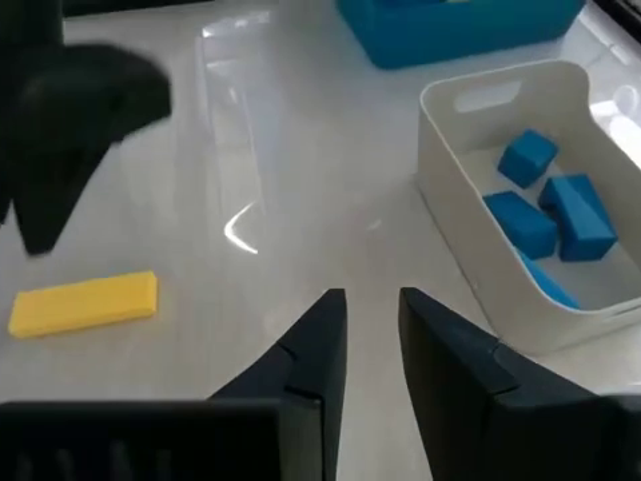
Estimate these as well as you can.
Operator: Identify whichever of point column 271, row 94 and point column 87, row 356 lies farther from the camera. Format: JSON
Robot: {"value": "point column 271, row 94"}
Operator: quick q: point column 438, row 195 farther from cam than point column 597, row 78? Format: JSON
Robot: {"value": false}
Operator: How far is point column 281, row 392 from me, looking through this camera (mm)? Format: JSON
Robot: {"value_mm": 61}
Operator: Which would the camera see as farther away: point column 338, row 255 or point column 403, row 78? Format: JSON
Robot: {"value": "point column 403, row 78"}
